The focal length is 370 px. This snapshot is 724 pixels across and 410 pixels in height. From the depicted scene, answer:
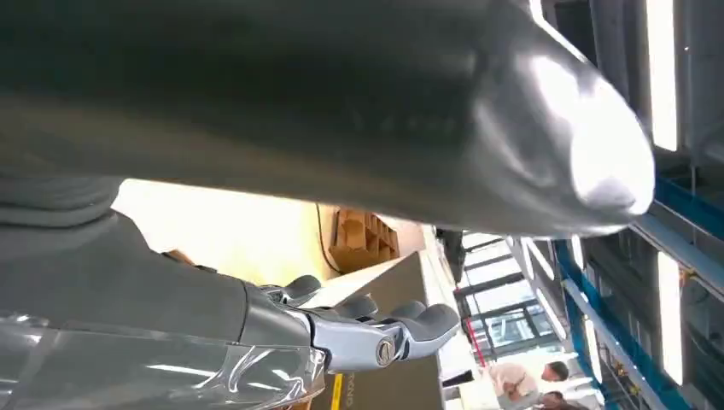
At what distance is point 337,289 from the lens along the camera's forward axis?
0.77 m

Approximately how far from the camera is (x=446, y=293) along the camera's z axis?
2.495 feet

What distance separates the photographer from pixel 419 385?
36.5cm

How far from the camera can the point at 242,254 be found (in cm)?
52.4

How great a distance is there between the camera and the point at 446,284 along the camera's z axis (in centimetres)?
76.1

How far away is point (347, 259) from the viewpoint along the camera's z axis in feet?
2.84

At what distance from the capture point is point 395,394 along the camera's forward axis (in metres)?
0.38

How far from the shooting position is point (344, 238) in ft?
2.85

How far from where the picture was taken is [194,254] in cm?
42.6
